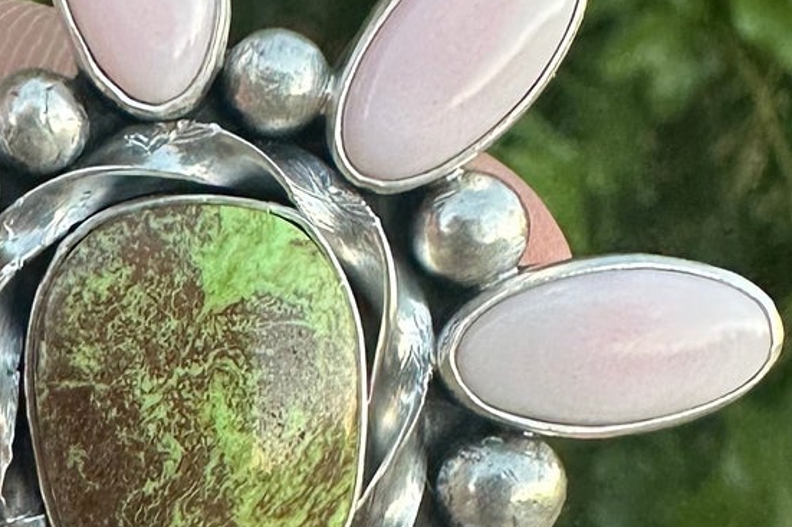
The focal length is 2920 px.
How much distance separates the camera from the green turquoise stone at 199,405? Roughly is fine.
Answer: About 12 centimetres
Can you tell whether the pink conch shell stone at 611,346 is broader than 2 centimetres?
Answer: No
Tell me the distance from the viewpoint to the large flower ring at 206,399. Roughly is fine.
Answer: About 12 centimetres
